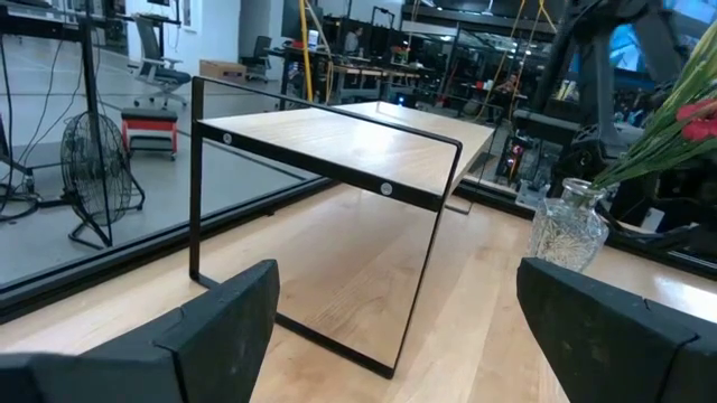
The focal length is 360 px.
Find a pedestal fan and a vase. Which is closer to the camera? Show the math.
Pedestal fan: at (101, 183), depth ≈ 156.5 cm
Vase: at (568, 235), depth ≈ 37.3 cm
Compare the depths: 37.3 < 156.5
Closer to the camera: vase
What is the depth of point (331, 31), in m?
3.90
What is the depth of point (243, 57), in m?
4.38
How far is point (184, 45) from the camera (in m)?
4.39
